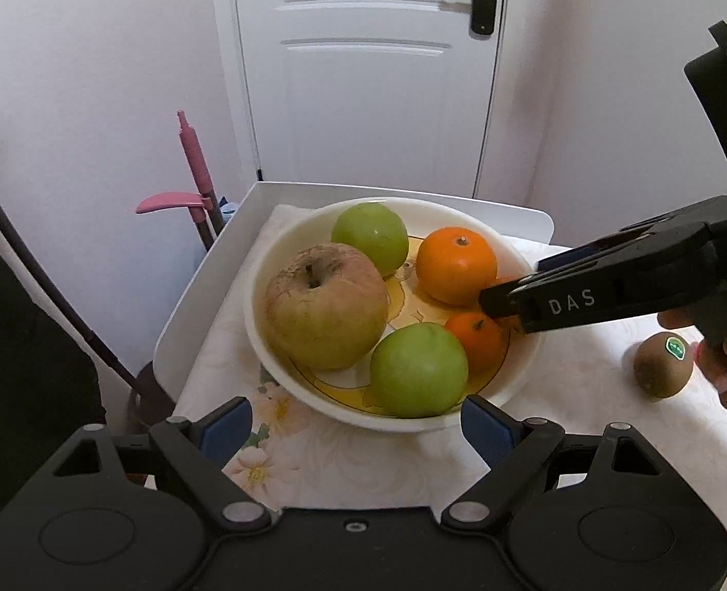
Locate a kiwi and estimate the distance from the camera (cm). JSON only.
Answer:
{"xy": [665, 365], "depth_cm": 20.3}

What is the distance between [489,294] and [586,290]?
0.090 m

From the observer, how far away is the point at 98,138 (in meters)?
0.582

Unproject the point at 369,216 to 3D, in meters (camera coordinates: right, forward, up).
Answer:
(0.004, 0.259, 0.054)

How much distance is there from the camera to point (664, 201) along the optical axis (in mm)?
460

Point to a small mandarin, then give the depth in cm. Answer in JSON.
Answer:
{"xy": [480, 340], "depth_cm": 21.6}

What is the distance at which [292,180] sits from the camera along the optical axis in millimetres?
1311

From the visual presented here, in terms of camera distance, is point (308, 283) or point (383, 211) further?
point (383, 211)

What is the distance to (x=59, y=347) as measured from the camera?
41.9cm

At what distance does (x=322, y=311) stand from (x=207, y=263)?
11.2cm

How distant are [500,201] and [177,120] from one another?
1.050m

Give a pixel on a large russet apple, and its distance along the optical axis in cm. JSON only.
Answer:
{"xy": [326, 311], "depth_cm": 19.1}

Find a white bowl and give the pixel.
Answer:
[259,286]

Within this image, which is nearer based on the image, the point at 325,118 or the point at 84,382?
the point at 84,382

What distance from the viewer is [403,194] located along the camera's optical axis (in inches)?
12.34

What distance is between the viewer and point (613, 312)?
11.2 centimetres

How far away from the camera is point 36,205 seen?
1.504ft

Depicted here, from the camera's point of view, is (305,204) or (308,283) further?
(305,204)

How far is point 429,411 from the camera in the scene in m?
0.185

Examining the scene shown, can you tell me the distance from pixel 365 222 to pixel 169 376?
16.1 centimetres

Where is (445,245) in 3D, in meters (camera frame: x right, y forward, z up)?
(0.055, 0.250, 0.034)
